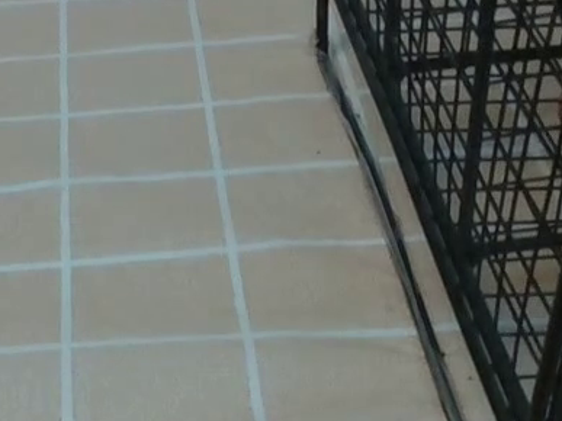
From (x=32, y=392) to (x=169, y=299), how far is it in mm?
50

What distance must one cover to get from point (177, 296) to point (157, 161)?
66mm

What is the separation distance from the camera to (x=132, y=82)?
452 mm

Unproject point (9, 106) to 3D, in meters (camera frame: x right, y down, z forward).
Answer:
(-0.091, -0.036, 0.440)

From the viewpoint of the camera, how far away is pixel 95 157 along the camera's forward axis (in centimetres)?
41.6

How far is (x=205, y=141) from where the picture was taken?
424mm

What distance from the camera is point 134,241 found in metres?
0.38

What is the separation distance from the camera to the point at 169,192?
0.40 meters

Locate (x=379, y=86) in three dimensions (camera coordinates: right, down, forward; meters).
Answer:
(0.027, -0.035, 0.384)

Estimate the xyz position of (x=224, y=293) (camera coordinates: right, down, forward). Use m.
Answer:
(-0.015, 0.023, 0.363)

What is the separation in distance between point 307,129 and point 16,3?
139 millimetres

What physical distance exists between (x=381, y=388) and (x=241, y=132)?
123 millimetres

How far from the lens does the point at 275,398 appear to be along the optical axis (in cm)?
32.9

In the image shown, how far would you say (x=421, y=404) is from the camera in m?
0.33

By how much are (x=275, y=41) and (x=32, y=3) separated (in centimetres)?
9.6

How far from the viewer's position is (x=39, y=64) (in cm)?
46.3

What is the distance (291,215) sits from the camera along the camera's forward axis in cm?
39.2
